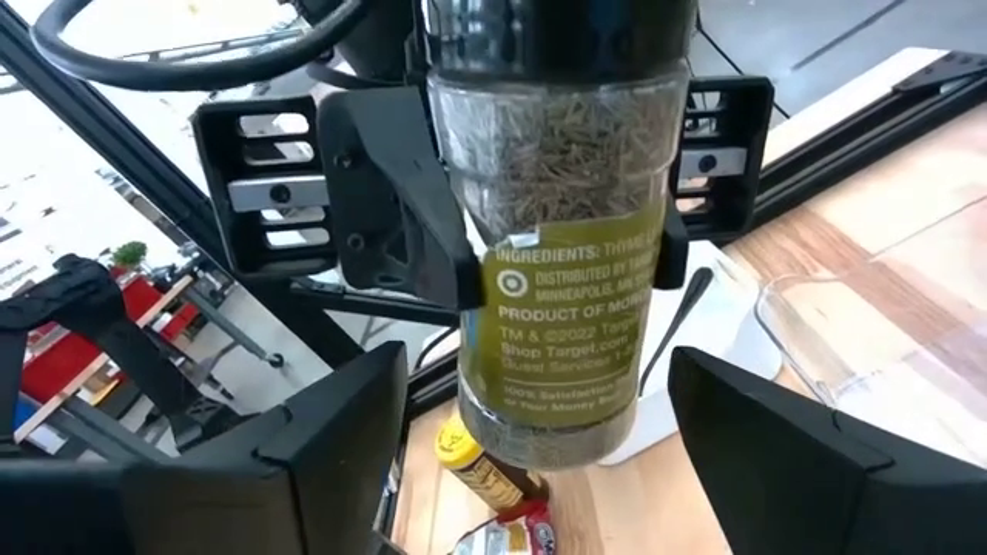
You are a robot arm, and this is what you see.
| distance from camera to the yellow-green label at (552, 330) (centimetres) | 9.2 |
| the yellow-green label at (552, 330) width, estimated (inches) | 1.2 |
